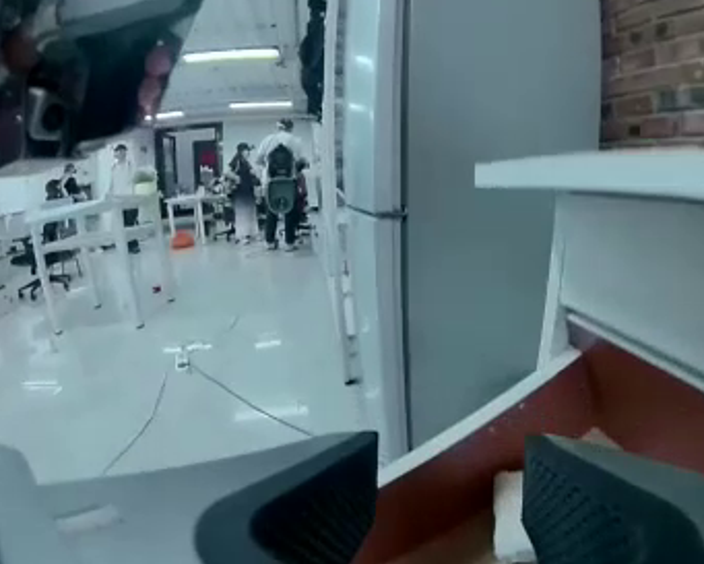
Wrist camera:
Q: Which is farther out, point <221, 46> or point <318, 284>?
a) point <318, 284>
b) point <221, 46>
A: b
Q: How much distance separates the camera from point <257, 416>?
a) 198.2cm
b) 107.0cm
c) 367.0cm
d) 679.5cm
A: b
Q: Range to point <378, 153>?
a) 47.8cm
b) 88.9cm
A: a
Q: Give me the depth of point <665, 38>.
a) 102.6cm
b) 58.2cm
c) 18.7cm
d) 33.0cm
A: d
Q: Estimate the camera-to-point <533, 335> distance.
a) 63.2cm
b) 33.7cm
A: a
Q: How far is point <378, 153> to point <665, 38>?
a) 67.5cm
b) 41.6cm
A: a
